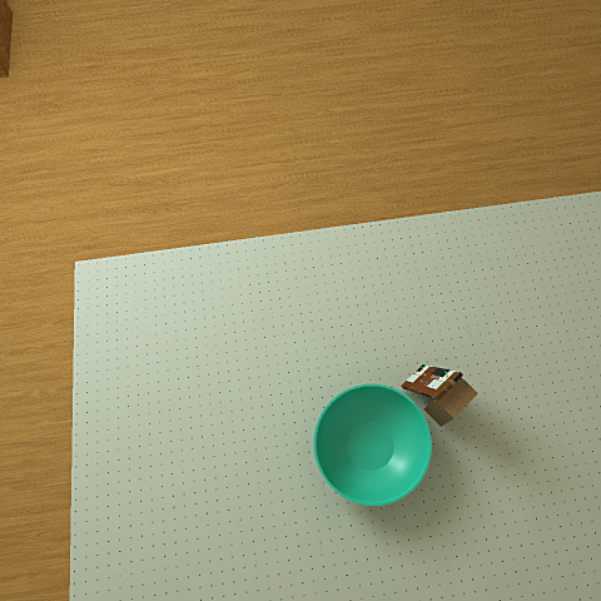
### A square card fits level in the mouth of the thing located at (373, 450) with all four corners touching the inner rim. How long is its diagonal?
~15.9 centimetres

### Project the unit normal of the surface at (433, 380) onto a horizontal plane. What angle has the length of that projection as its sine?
~66°

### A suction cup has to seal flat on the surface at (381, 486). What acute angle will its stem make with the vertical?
~36°

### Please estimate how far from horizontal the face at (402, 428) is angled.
~30°

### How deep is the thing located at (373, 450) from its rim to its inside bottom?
~5.3 centimetres

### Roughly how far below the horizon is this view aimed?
~70°

